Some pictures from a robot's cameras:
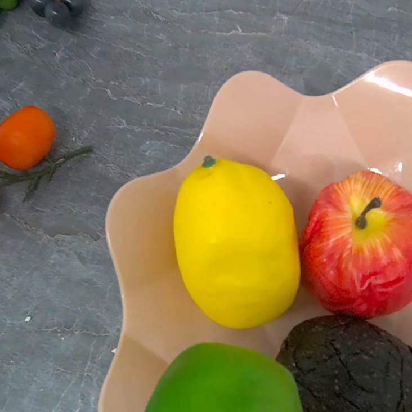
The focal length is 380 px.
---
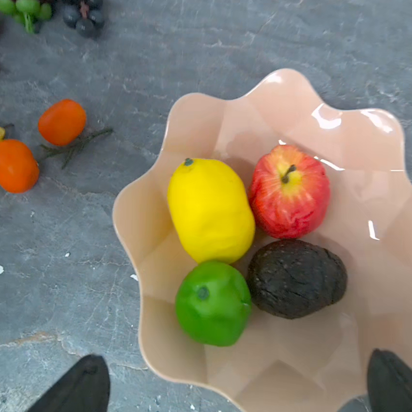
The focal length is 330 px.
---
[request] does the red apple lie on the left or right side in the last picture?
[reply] right
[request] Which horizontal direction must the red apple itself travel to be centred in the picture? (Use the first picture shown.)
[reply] left
